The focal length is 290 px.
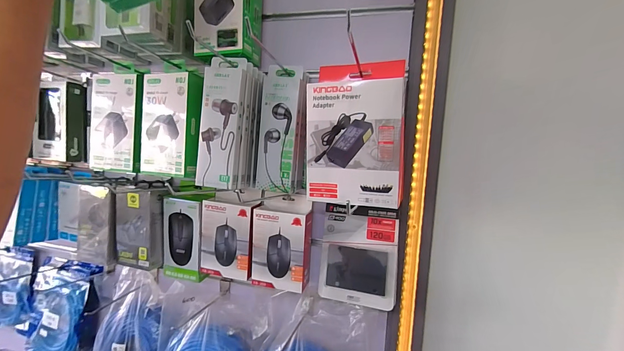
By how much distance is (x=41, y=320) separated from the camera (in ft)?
2.121

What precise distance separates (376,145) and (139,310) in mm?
564

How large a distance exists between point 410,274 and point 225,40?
510mm

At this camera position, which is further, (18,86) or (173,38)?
(173,38)

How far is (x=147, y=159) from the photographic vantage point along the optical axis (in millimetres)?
484

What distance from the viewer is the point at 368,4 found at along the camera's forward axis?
48.8cm

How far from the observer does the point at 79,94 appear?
58.7 cm

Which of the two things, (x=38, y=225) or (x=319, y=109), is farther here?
(x=38, y=225)

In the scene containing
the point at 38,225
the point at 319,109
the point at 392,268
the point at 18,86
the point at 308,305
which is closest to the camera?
the point at 18,86

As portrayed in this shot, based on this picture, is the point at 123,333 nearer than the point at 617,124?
No

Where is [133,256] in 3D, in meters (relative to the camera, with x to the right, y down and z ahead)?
(-0.337, 0.153, 0.544)

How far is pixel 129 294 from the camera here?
0.600 metres

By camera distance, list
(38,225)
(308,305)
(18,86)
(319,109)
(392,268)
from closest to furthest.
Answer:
1. (18,86)
2. (319,109)
3. (392,268)
4. (308,305)
5. (38,225)

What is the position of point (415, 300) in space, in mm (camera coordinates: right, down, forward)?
(178, 216, 495)

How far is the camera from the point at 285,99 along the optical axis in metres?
0.448

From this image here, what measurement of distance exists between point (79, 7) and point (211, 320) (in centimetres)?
60.2

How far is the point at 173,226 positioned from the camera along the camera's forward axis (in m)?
0.551

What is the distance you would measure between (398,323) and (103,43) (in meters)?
0.698

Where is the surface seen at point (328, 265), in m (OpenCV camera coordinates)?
(0.028, 0.157, 0.501)

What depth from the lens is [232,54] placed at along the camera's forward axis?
1.510 ft

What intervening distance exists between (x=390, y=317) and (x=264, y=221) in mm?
279

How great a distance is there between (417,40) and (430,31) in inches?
1.18

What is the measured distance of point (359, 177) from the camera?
41.1 centimetres
